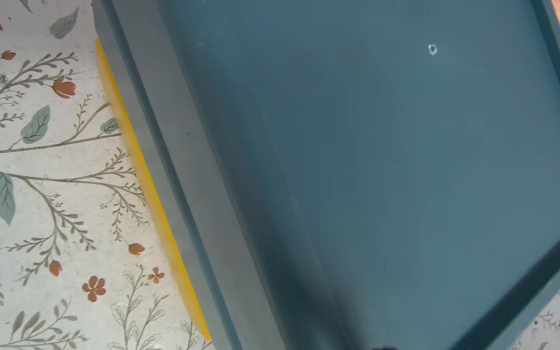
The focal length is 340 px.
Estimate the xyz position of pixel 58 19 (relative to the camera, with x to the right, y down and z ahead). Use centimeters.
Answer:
(-17.8, -11.7, 27.6)

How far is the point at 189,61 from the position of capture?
9.1cm

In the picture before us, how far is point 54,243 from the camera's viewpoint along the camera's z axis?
0.26 m

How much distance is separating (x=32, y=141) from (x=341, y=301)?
264 millimetres

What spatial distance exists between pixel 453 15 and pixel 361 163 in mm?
77

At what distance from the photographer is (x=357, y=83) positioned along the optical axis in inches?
4.44

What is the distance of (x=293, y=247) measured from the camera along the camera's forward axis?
0.09 m

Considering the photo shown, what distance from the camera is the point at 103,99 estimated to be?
11.13 inches

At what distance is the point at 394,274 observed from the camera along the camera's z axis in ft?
0.36

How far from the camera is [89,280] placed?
0.863 ft

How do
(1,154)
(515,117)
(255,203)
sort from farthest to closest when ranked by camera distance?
(1,154), (515,117), (255,203)

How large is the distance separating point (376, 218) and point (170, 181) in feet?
0.29

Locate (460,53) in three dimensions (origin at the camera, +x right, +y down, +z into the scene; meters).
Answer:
(0.072, -0.046, 0.137)

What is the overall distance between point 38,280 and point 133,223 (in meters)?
0.07

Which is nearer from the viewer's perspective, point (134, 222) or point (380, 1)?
point (380, 1)

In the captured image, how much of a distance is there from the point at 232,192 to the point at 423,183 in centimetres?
6.8

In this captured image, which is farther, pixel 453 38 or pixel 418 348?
pixel 453 38

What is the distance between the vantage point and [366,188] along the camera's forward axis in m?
0.11

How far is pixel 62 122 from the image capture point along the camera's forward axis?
268 millimetres

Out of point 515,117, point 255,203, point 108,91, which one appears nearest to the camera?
point 255,203

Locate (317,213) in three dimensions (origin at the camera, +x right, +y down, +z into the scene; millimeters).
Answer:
(10, 10, 100)

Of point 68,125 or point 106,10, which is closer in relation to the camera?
point 106,10

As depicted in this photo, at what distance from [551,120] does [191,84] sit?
0.16 m
